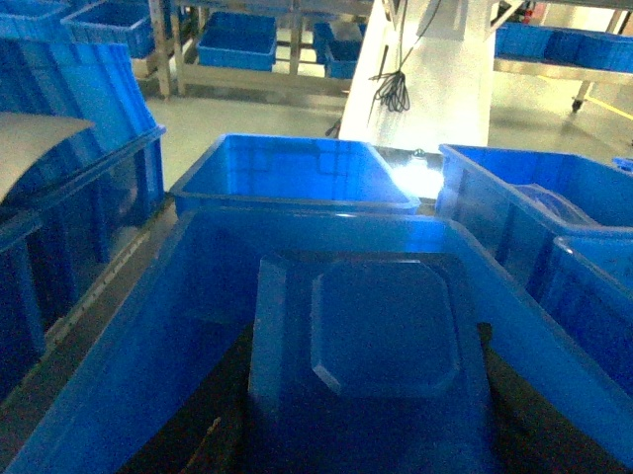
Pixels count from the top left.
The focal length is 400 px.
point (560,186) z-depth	969 mm.
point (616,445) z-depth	238 mm.
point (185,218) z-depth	441 mm.
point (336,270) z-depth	78 mm.
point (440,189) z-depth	897 mm.
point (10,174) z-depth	381 mm.
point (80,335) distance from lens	478 mm.
